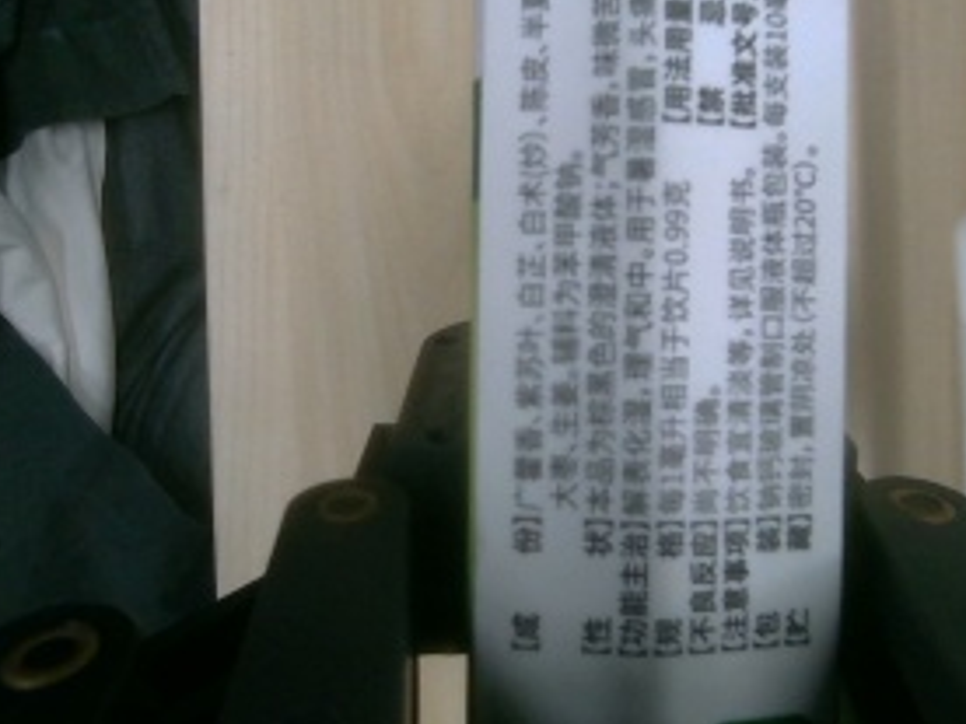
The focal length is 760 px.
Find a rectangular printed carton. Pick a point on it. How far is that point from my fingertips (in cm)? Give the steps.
Where the fingertips would meet: at (576, 373), depth ≈ 11.2 cm
Rectangular printed carton: at (652, 330), depth ≈ 6.2 cm
Forward = object depth - fingertip depth = 6.2 - 11.2 = -5.0 cm
Right of the fingertips ≈ 0.2 cm
Down from the fingertips ≈ -0.6 cm
Total distance = √(forward² + right² + down²) = √((-5.0)² + 0.2² + (-0.6)²) = 5.0 cm
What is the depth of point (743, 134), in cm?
6.3
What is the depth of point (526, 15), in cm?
6.3
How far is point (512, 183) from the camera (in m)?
0.06
